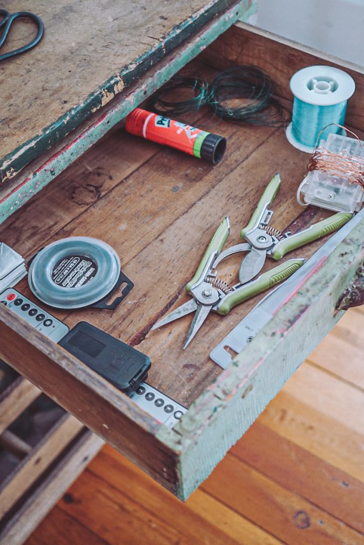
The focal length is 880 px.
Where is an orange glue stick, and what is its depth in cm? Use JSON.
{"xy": [176, 135], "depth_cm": 94.9}
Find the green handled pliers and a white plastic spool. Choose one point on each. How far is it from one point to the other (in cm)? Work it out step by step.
Green handled pliers: pixel (220, 289), depth ≈ 81.5 cm
White plastic spool: pixel (319, 93), depth ≈ 90.4 cm
Difference across the image ≈ 22.7 cm
Depth difference = 90.4 - 81.5 = 8.9 cm
Total distance = sqrt(difference across the image^2 + depth difference^2) = sqrt(22.7^2 + 8.9^2) = 24.4 cm
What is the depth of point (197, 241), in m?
0.874
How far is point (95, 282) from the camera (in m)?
0.829
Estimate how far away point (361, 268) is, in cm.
76.7
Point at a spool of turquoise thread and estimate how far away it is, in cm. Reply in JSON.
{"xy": [317, 104], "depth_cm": 88.9}
